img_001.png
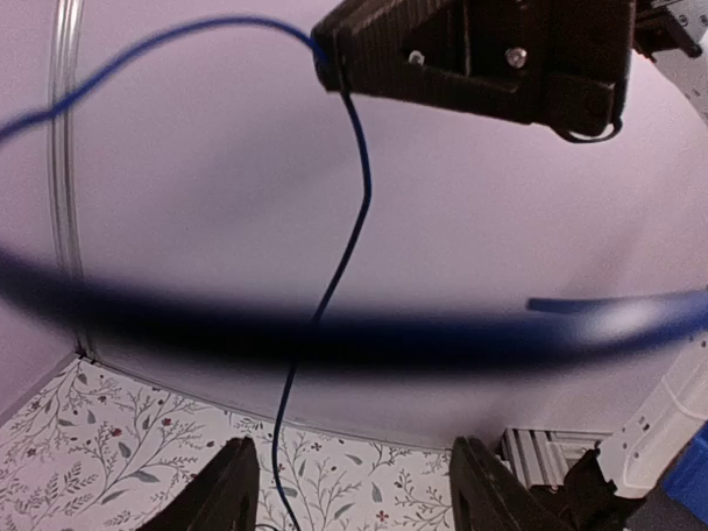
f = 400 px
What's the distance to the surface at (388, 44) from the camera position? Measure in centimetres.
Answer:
7.5 cm
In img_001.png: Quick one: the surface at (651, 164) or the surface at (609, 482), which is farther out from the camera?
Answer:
The surface at (651, 164)
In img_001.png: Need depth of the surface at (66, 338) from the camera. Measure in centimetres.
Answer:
55.7 cm
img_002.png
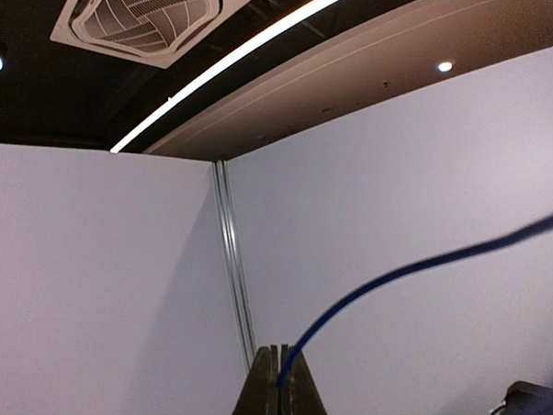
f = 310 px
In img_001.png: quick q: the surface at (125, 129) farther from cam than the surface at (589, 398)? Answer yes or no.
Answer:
No
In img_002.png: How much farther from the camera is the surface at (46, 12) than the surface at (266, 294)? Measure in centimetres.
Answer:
90.3 cm
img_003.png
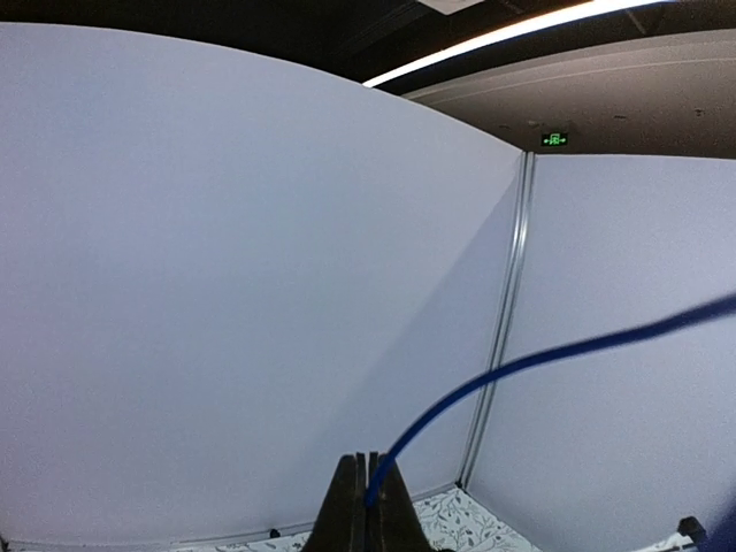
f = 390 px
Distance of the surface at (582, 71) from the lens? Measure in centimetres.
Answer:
215.7 cm
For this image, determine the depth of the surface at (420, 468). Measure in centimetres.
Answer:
92.8 cm
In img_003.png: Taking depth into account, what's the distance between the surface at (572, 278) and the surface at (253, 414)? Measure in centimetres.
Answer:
74.5 cm
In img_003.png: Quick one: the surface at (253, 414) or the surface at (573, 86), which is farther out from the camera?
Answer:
The surface at (573, 86)
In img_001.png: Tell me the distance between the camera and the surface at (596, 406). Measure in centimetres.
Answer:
53.2 cm
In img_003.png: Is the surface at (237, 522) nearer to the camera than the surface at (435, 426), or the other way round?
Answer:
The surface at (237, 522)
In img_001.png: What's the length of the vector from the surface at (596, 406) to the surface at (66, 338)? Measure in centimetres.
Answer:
89.3 cm
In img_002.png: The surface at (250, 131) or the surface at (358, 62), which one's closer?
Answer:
The surface at (358, 62)
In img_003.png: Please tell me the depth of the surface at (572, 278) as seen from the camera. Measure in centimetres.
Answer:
82.4 cm
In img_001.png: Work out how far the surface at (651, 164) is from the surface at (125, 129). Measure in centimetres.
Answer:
69.1 cm
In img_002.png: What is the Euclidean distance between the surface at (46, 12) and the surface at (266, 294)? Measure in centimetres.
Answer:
271.4 cm
